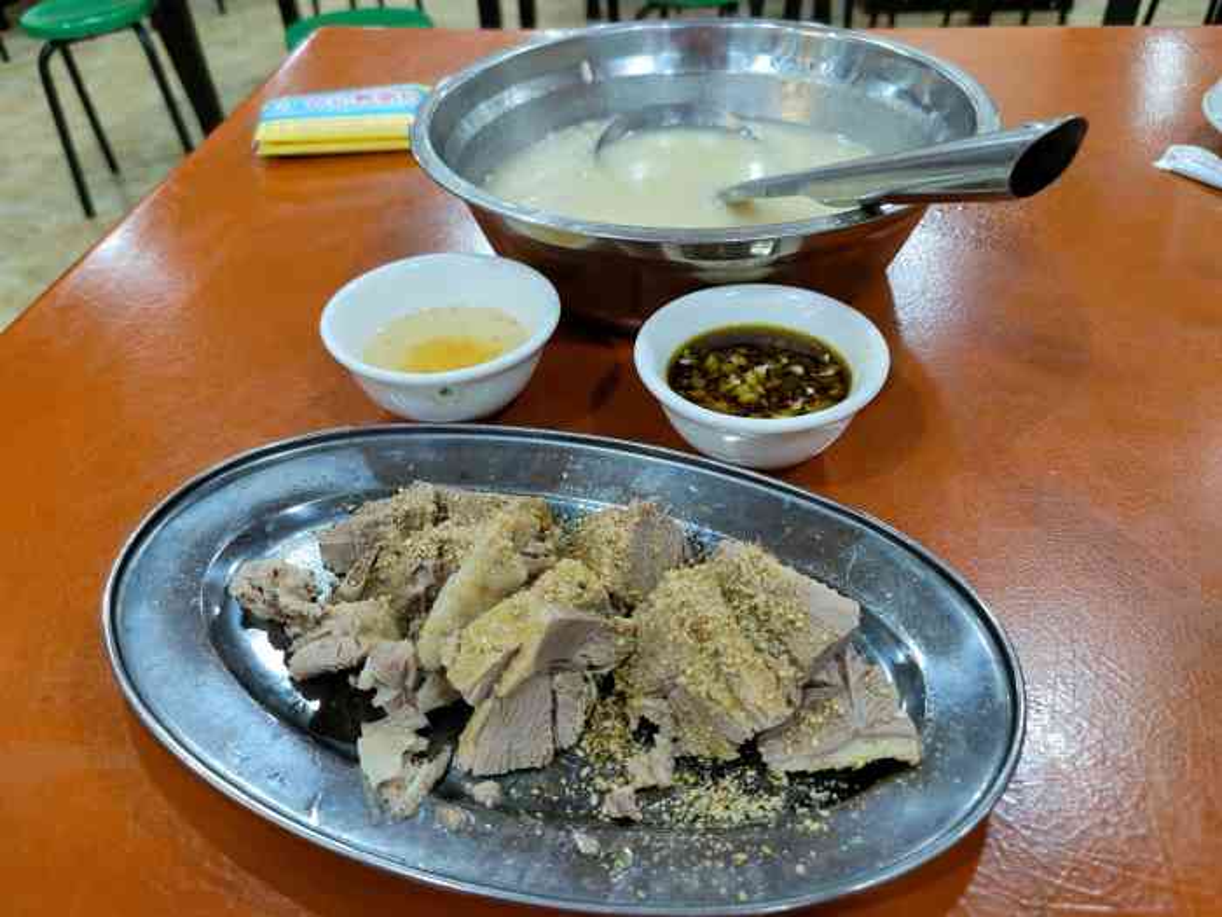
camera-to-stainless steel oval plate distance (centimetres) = 40.2
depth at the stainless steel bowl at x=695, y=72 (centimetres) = 69.6
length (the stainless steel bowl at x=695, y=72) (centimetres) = 29.5
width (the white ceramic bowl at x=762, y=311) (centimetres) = 10.2
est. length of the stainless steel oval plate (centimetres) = 31.7
